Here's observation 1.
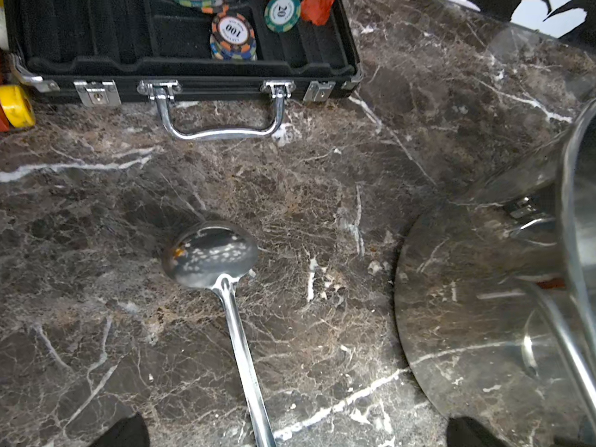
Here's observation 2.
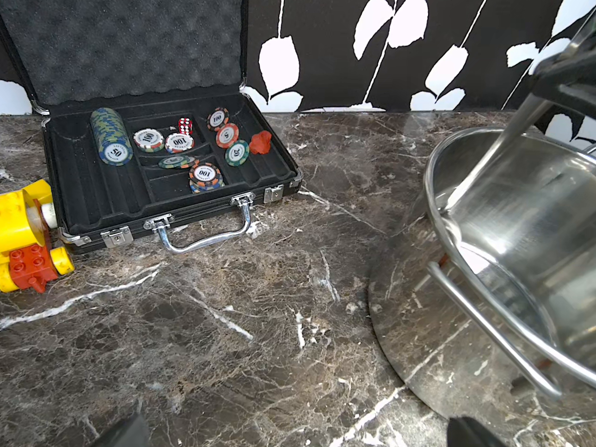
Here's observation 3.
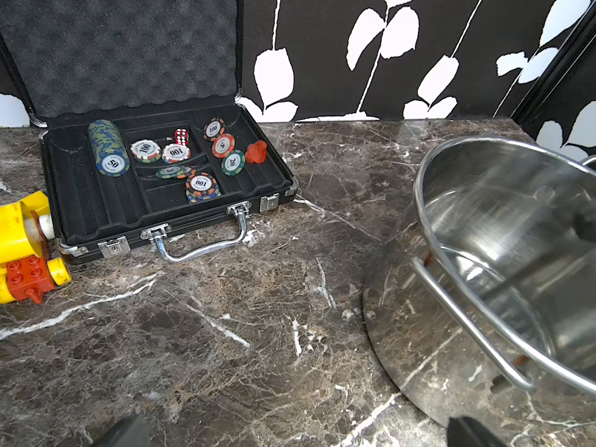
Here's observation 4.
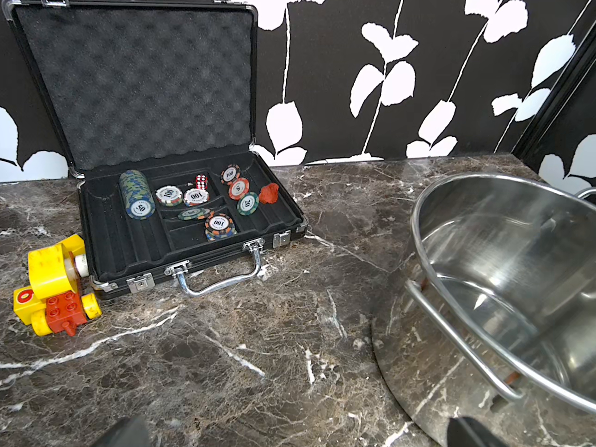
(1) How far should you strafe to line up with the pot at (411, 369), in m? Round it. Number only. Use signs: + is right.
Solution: 0.11
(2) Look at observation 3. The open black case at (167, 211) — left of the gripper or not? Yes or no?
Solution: yes
